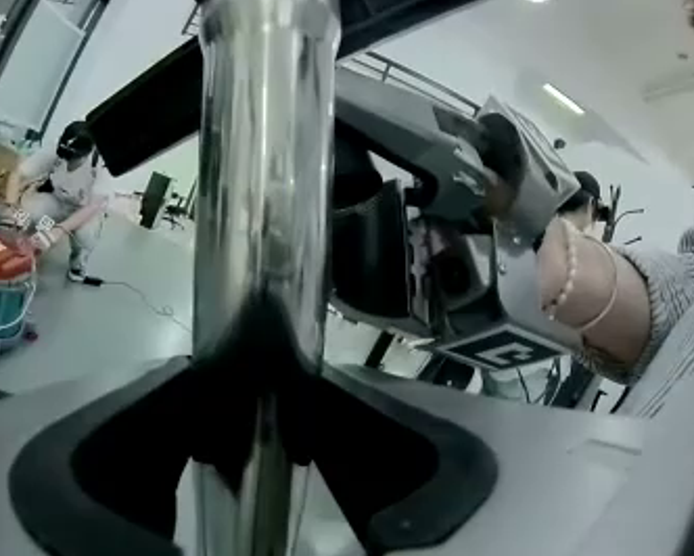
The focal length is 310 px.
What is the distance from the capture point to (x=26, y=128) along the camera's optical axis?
6.151 feet

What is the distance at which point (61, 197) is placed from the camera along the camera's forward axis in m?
1.331

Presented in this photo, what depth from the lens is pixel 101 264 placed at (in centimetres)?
198.2

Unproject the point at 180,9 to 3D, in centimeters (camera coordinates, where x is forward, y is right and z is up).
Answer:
(299.9, -214.1, 380.8)

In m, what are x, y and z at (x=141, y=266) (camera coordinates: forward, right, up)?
(2.426, -1.808, 0.039)

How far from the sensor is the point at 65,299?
1.317 meters

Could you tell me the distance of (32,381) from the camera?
781mm

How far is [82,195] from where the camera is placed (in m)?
1.368

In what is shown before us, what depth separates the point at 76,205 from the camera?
1397 mm

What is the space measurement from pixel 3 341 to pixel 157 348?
83.8 centimetres

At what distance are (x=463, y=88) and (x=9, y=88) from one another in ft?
19.357

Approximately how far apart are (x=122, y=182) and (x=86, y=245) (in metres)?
3.384

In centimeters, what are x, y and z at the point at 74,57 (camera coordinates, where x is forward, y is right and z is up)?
(198.6, -283.1, 233.5)

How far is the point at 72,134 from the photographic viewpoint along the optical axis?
3.586 feet

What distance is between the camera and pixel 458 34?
166.31 inches

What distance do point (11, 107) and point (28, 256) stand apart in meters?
2.603
